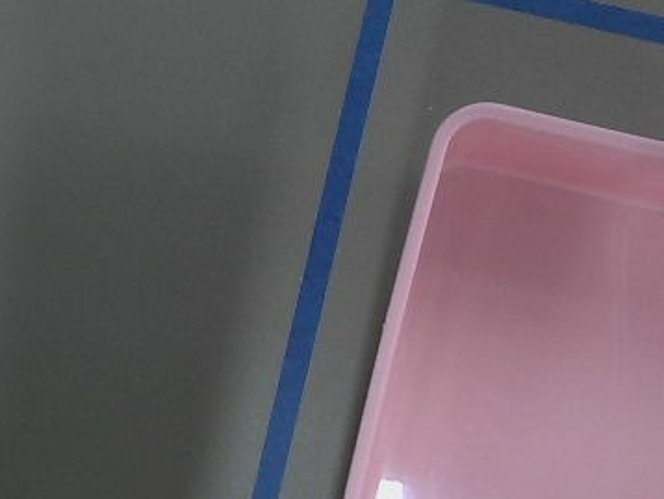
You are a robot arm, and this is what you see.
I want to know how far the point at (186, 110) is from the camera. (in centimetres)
Depth: 32.6 centimeters.
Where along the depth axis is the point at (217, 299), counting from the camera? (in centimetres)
Looks like 33.0 centimeters.
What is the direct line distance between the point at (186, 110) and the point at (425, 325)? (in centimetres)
roughly 12.2 centimeters
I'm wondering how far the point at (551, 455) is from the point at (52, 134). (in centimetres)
approx 22.5 centimeters
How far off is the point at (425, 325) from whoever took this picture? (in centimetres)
32.5 centimeters or so.
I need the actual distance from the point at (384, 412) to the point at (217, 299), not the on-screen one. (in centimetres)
Best guess: 7.7 centimeters.
